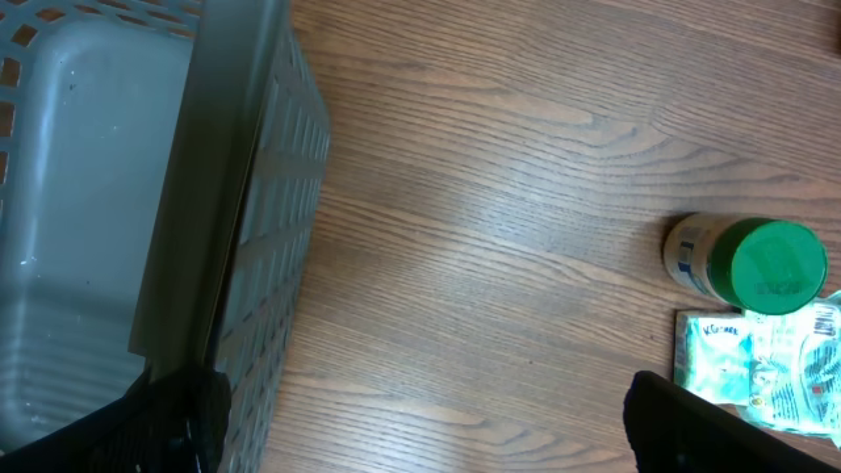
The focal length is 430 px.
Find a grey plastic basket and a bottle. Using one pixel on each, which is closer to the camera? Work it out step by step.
Grey plastic basket: pixel (150, 80), depth: about 34.8 cm
Bottle: pixel (752, 260), depth: about 28.5 cm
Compare the depths: 28.5 < 34.8
Closer to the camera: bottle
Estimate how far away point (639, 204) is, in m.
0.368
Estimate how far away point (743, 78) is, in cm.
35.6
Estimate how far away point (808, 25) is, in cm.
35.1
